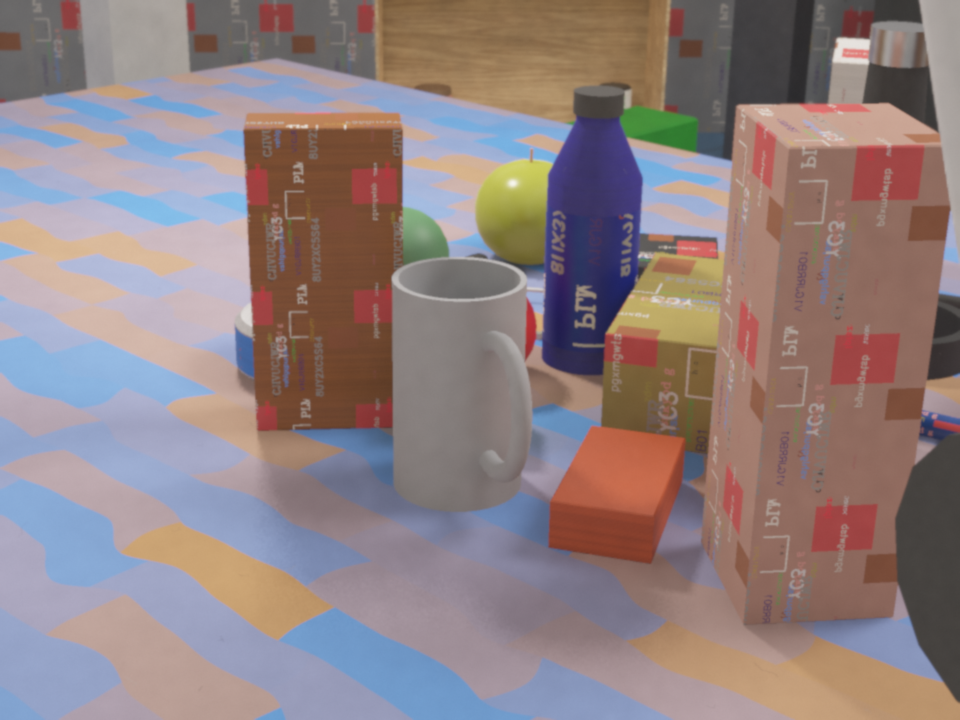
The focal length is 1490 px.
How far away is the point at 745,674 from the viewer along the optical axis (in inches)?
24.37

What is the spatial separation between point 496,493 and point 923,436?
25.8cm

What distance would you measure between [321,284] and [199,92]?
0.901m

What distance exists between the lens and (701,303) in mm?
849

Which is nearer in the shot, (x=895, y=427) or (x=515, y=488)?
(x=895, y=427)

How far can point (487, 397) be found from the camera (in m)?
0.727

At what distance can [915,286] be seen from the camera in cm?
60.1

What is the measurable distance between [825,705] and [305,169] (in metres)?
0.375

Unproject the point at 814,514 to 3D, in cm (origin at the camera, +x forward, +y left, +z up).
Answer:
(63.6, -14.2, -6.6)

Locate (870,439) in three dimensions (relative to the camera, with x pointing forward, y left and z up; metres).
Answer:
(0.625, -0.163, -0.033)

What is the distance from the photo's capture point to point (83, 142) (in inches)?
56.08

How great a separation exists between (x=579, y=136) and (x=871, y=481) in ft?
1.051

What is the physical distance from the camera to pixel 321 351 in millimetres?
816

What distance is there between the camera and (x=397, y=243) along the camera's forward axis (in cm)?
79.6

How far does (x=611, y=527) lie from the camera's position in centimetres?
70.0

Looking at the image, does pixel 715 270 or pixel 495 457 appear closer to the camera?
pixel 495 457

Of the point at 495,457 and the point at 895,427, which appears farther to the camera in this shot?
the point at 495,457
